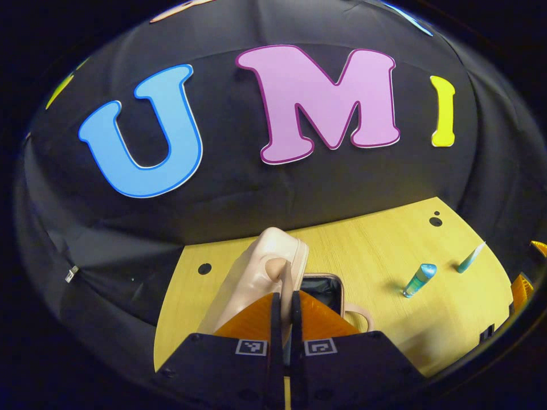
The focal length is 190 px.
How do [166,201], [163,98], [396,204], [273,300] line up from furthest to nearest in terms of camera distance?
[396,204], [166,201], [163,98], [273,300]

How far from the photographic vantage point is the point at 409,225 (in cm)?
51.3

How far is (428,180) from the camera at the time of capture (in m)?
0.466

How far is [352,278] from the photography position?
42.9 cm

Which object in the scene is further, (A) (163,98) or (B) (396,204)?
(B) (396,204)

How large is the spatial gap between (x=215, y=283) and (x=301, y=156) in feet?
1.609

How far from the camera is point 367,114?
0.320 meters

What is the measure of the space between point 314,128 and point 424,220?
56.1 cm

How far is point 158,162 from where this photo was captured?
334mm

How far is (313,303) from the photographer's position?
0.108 metres

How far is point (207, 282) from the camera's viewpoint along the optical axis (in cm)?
52.0

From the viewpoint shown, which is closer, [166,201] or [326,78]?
[326,78]

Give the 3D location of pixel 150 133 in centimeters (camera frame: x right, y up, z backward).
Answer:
(-26.0, 17.0, -29.1)

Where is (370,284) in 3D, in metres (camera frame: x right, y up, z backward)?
(0.254, -0.241, -0.394)

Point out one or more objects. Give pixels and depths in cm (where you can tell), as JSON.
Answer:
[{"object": "pink suitcase", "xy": [262, 273]}, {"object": "slimmer teal tube", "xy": [470, 257]}, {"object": "teal bottle", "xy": [419, 280], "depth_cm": 26.4}]

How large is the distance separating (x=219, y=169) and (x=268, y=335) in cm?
37.5

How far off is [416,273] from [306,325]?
367 millimetres

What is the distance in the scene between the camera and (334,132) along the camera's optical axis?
35.1cm
